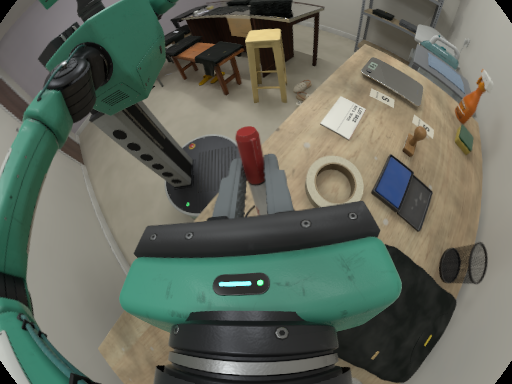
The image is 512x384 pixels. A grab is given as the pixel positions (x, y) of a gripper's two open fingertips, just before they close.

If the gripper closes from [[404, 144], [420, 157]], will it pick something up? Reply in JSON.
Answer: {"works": false, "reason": "misses"}

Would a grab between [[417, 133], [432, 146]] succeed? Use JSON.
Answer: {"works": false, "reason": "finger_hits_object"}

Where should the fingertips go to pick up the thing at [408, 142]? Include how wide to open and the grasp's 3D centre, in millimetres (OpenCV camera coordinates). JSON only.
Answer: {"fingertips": [[408, 129], [424, 142]], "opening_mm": 50, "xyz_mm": [369, -129, 296]}

